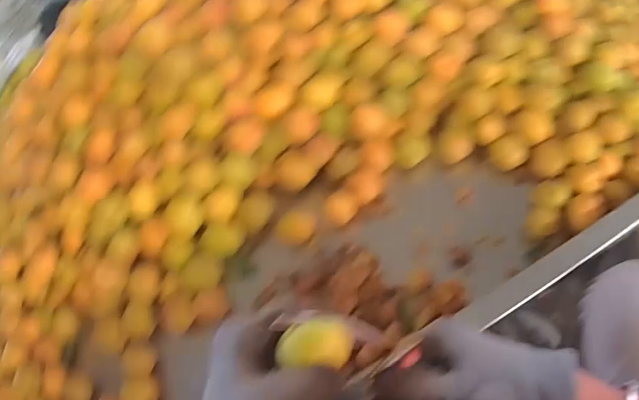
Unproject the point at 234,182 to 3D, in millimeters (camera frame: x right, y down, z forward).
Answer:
(-99, -22, 532)

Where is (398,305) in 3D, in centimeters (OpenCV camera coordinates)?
(7.6, 10.2, 43.8)

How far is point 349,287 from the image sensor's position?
45.9 cm

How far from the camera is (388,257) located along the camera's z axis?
486 millimetres

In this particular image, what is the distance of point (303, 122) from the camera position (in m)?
0.533

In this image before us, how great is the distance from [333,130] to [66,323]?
1.354 ft

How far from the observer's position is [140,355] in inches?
18.89

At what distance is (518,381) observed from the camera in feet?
0.842

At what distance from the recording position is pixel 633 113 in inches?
18.32

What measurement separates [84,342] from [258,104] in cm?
35.7

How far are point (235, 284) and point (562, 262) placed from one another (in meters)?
0.355

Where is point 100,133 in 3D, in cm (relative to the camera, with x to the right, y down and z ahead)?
(-27.2, -8.9, 52.1)

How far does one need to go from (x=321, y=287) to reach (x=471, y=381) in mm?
226

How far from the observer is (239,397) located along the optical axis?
0.256m

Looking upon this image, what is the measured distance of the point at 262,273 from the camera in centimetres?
52.6

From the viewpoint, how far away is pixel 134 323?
49.6cm
